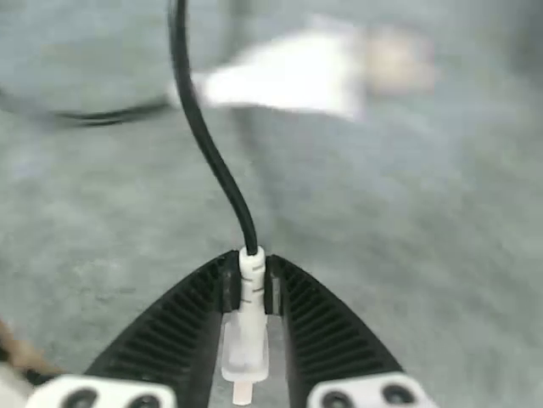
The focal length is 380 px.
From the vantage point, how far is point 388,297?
5.36 inches

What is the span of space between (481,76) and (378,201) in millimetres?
43

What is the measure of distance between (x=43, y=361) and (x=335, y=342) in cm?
12.2

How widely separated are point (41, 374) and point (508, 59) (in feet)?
0.619

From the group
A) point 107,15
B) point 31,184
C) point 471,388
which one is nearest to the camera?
point 107,15

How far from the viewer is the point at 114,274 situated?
131mm

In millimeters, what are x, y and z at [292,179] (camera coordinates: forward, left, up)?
(116, -4, 7)

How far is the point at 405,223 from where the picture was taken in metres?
0.122

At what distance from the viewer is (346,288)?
0.135 m

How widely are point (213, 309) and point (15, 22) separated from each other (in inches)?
3.53

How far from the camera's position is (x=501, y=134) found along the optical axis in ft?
0.351

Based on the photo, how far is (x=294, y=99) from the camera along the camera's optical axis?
10.4 centimetres

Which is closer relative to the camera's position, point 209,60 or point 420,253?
point 209,60

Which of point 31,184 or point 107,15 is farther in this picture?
point 31,184

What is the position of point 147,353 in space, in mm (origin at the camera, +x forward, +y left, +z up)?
(85, 29, -33)

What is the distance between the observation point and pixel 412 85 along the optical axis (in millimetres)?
101

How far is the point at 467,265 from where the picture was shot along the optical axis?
0.129m
